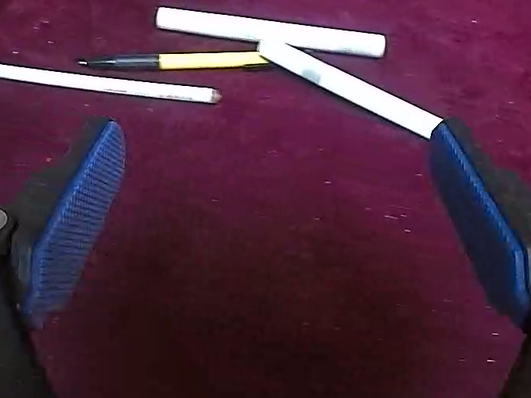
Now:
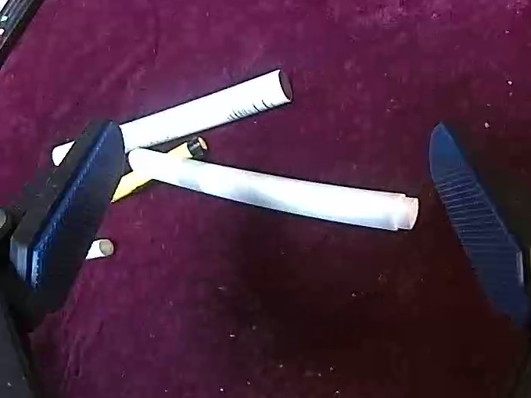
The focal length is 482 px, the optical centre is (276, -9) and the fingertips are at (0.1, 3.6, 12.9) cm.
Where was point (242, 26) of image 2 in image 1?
[338, 2]
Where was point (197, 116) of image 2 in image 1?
[311, 37]
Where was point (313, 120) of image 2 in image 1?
[394, 74]
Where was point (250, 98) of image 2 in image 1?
[362, 43]
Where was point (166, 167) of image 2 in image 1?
[291, 57]
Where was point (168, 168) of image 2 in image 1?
[292, 58]
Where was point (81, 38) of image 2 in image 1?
out of view
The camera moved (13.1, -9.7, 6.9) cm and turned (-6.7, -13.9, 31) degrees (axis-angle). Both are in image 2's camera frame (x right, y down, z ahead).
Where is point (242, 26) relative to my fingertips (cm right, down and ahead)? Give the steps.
Match in image 1: (338, 2)
Lens distortion: small
Without the rotation = (338, 2) rotated by (6.7, 13.9, -31) degrees = (439, -122)
Parallax in x = 439 - 242 = 197 px
Pixels from centre = 439 - 276 = 163 px
Depth = (focal length · move right - pixels from centre · move ahead) / parallax = (482 · 13.1 - 163 · 6.9) / 197 = (6314.2 - 1124.7) / 197 = 5189.5 / 197 = 26.3 cm
Right of the camera = (x - centre x) · depth / focal length = (242 - 276) · 26.3 / 482 = -1.9 cm
Down from the camera = (y - centre y) · depth / focal length = (26 - (-9)) · 26.3 / 482 = 1.9 cm
Offset = (right, down, depth) - fingertips = (-1.9, 1.9, 26.3) - (0.1, 3.6, 12.9) = (-2.0, -1.7, 13.4) cm
Would closing now pinch that exact spot? no
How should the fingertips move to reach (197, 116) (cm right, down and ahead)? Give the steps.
Match in image 1: (311, 37)
Lens distortion: small
Without the rotation = (311, 37) rotated by (6.7, 13.9, -31) degrees = (432, -74)
Parallax in x = 432 - 197 = 235 px
Pixels from centre = 432 - 276 = 156 px
Depth = (focal length · move right - pixels from centre · move ahead) / parallax = (482 · 13.1 - 156 · 6.9) / 235 = (6314.2 - 1076.4) / 235 = 5237.8 / 235 = 22.3 cm
Right of the camera ≈ -3.8 cm
Down from the camera ≈ 6.0 cm
Offset = (right, down, depth) - fingertips = (-3.8, 6.0, 22.3) - (0.1, 3.6, 12.9) = (-3.9, 2.4, 9.4) cm
Would closing now pinch that exact spot? no
